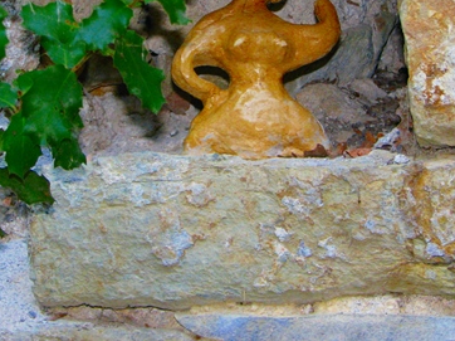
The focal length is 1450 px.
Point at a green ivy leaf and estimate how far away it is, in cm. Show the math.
Position in the image: (138, 71)
Endpoints: (122, 35), (157, 111)
Size in the image = sqrt((157 - 122)**2 + (111 - 35)**2) = 84 px
True size ~ 5.8 cm
Depth = focal length * true size / size in the image = 1450 * 5.8 / 84 = 100.1 cm
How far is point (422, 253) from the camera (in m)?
1.063
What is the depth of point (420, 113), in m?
1.066
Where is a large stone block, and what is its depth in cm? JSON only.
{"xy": [264, 230], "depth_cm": 108.5}
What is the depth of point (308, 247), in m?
1.082
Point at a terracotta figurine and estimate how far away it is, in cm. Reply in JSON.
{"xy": [255, 69], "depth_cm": 113.6}
